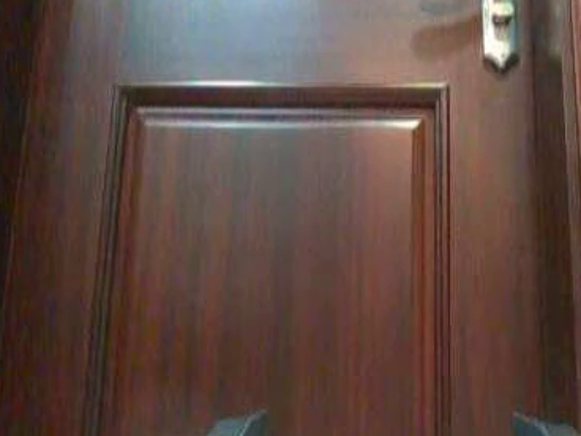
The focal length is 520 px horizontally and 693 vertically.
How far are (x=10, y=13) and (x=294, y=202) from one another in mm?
399

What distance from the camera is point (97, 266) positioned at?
690 millimetres

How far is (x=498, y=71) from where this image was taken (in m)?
0.652

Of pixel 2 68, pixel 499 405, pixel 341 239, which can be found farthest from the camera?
pixel 2 68

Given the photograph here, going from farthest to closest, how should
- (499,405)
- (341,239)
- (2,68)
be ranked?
(2,68) → (341,239) → (499,405)

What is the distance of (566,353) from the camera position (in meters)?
0.508

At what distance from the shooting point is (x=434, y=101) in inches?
26.00

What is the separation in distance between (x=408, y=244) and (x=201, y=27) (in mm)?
358

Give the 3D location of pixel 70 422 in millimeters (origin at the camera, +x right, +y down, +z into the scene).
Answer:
(-262, 186, 657)

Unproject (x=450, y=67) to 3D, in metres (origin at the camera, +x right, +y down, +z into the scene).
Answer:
(0.212, -0.149, 0.665)

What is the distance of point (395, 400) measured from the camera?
0.599 m

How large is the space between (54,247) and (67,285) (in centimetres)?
4.2

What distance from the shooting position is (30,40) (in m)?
0.752

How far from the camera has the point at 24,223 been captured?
714 millimetres

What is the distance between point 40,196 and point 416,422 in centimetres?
52.4

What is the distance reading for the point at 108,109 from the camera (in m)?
0.732

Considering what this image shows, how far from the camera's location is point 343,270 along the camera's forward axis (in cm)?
63.9

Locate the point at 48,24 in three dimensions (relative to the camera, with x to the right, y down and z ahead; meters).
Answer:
(-0.324, -0.196, 0.770)

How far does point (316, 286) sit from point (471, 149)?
237 millimetres

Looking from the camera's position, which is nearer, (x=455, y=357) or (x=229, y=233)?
(x=455, y=357)

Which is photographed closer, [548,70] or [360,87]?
[548,70]

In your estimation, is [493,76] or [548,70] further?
[493,76]

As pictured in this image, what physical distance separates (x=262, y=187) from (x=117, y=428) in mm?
282
